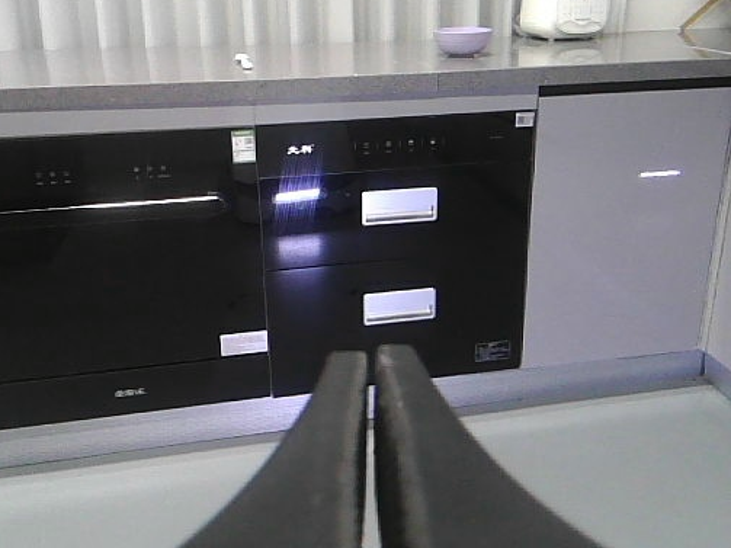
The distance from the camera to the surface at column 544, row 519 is 7 cm.
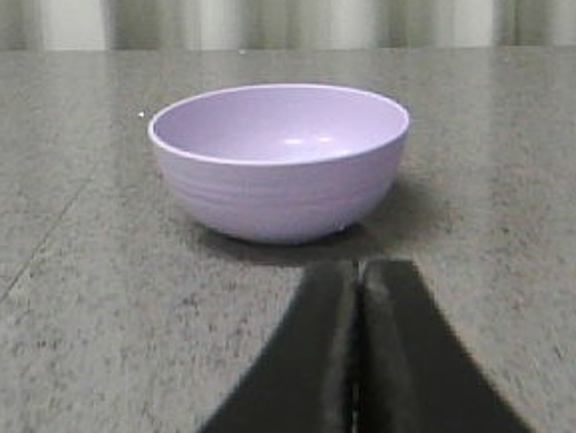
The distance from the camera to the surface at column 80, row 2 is 90 cm.
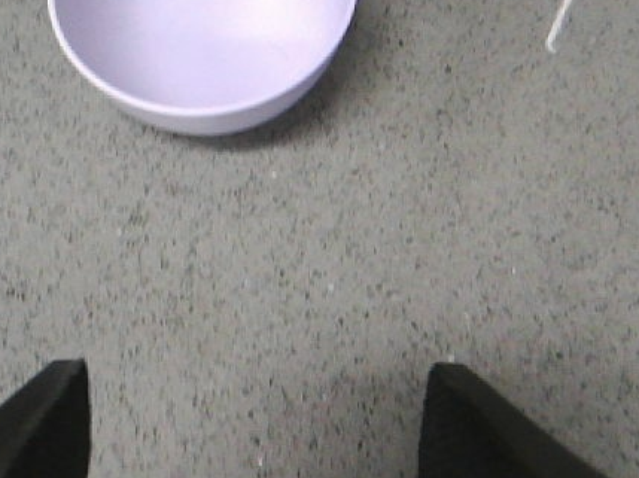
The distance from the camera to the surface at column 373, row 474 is 30 cm.
